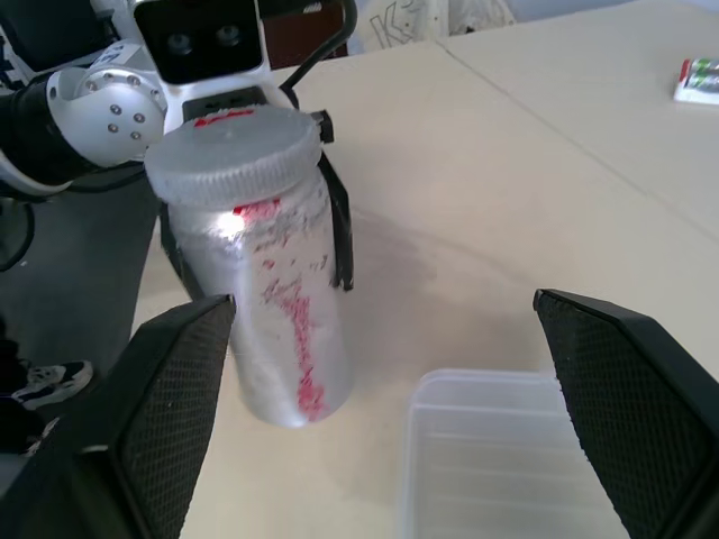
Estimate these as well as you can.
Input: Depth to the point at (x=680, y=463), please. Answer in a sentence.
Output: The distance between the lens and the point at (x=680, y=463) is 59 millimeters.
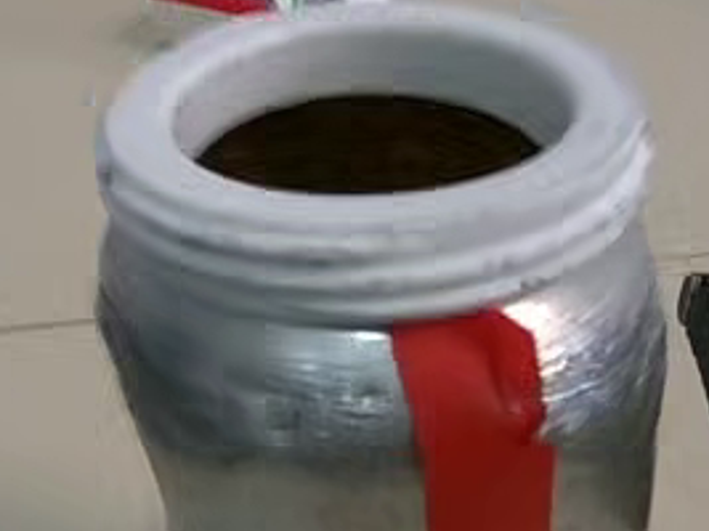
Input: Depth to the point at (x=473, y=80), please. Answer in a sentence.
Output: The distance between the lens and the point at (x=473, y=80) is 97 millimeters.
